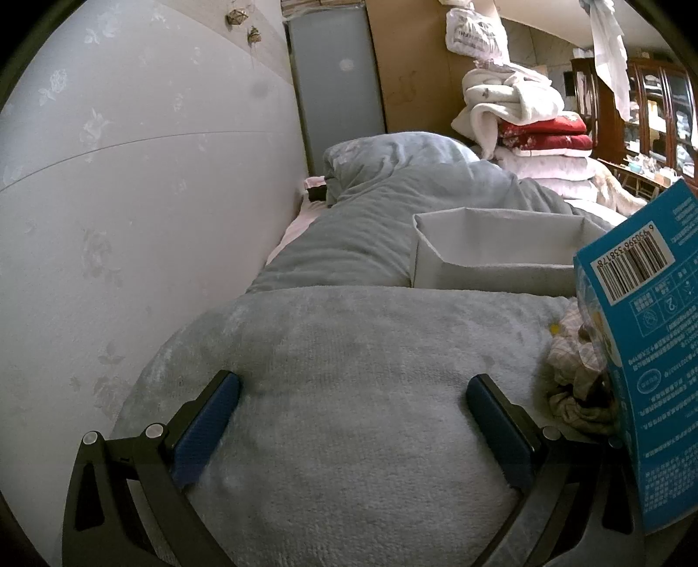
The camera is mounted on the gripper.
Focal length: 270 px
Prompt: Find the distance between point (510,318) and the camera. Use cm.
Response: Approximately 16.8 centimeters.

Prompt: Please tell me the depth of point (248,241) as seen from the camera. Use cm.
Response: Approximately 58.7 centimeters.

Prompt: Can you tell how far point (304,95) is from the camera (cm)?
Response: Approximately 112.8 centimeters.

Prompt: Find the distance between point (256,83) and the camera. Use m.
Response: Approximately 0.607 meters.

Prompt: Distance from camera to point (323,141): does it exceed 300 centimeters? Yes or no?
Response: No.

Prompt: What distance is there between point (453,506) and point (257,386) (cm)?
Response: Approximately 9.1 centimeters.

